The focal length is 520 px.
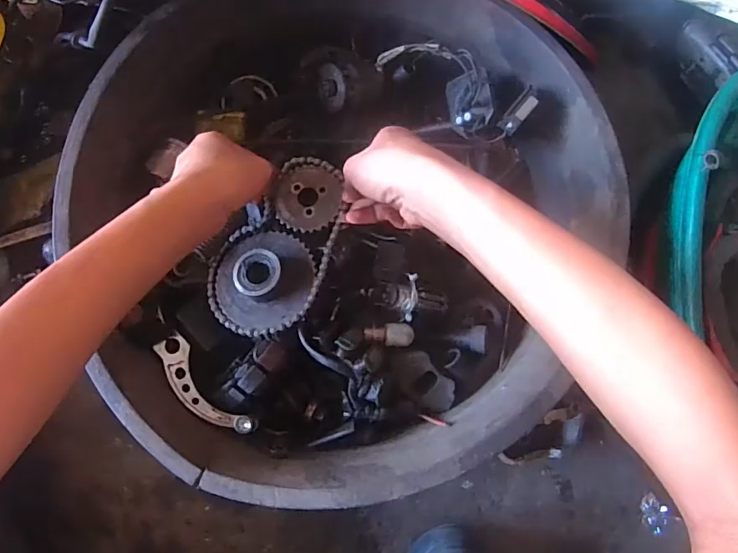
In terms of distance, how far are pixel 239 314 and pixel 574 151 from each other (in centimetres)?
32.6

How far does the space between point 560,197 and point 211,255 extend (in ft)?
1.049

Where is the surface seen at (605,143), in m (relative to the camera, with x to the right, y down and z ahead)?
(0.205, -0.118, 0.399)

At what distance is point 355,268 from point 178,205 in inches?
7.51

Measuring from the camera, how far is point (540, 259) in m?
0.233

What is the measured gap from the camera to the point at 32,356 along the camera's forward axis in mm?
181

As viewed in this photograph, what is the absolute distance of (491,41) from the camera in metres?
0.464

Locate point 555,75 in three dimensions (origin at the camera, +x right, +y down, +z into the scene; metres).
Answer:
(0.174, -0.187, 0.426)

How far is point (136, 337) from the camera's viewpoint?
0.376 metres

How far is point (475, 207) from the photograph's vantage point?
25.8 cm

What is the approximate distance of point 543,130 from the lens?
47.4 cm

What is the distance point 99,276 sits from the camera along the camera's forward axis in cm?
21.9

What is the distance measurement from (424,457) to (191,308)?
0.217 meters

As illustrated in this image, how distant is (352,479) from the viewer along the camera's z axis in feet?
1.114

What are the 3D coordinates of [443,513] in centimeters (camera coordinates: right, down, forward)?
(8.9, 25.4, 51.6)

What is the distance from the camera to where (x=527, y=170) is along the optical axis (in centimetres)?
50.9
